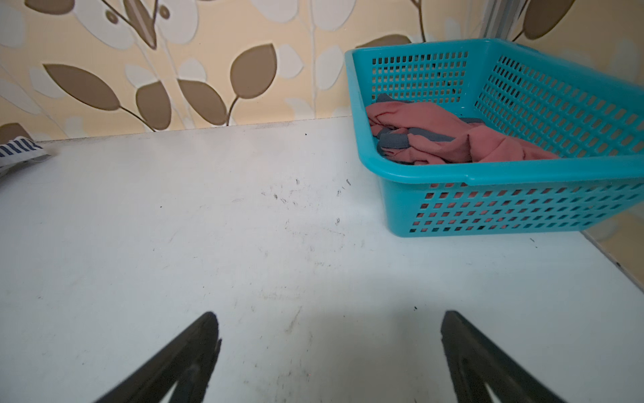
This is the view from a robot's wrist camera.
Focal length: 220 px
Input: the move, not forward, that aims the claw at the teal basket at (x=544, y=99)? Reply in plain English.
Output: 0.268 metres right and 0.063 metres up, roughly.
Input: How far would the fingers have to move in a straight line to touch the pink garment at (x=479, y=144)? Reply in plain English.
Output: Approximately 0.215 metres.
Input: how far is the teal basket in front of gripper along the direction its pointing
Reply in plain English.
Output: Roughly 0.230 metres.
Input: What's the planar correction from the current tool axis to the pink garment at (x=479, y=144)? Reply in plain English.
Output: Go 0.149 metres right and 0.032 metres up.
